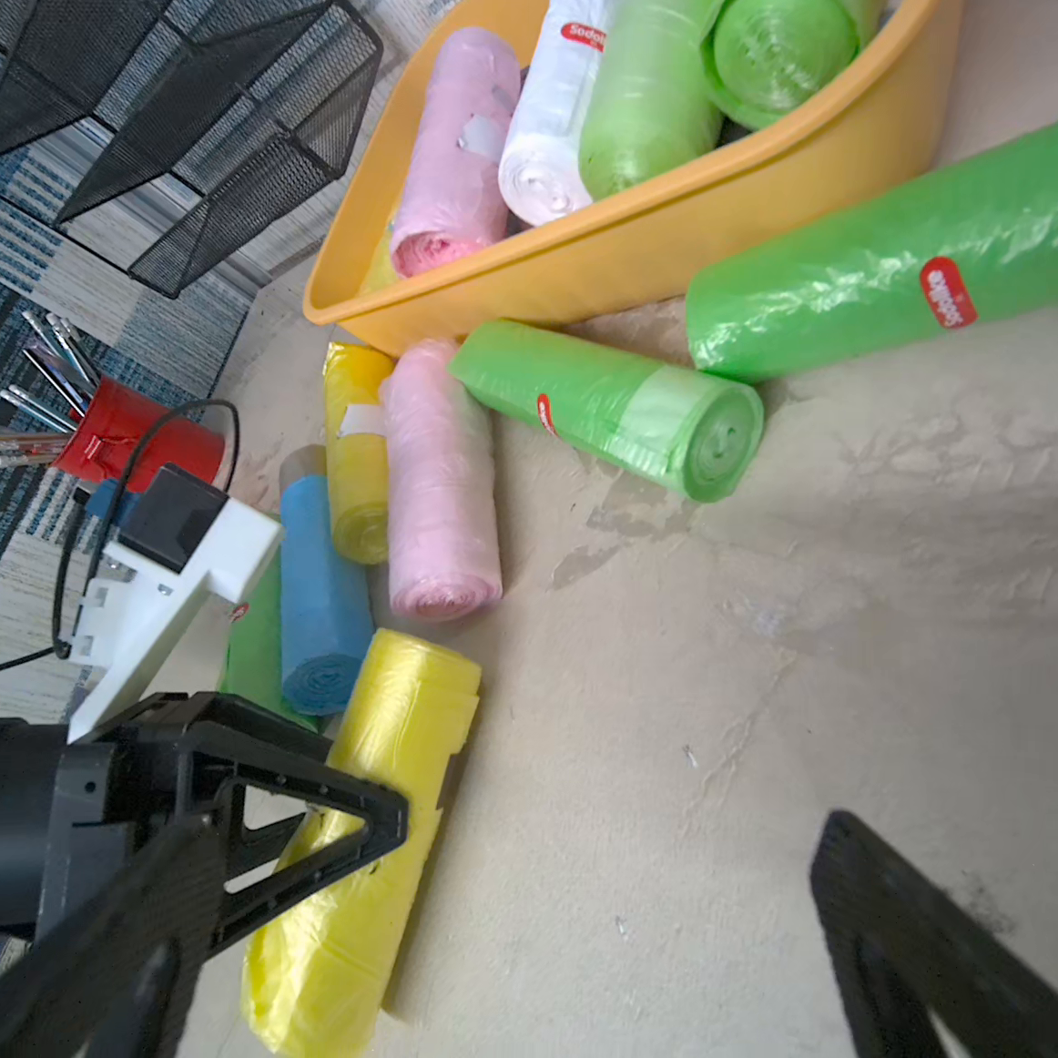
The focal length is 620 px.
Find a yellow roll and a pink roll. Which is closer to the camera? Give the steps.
Yellow roll: pixel (354, 369), depth ≈ 38.5 cm
Pink roll: pixel (445, 574), depth ≈ 26.2 cm
Comparison: 26.2 < 38.5
Answer: pink roll
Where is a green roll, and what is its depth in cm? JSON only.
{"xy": [670, 422], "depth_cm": 21.1}
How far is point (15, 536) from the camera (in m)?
0.64
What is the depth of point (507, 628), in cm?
27.9
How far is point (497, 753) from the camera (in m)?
0.25
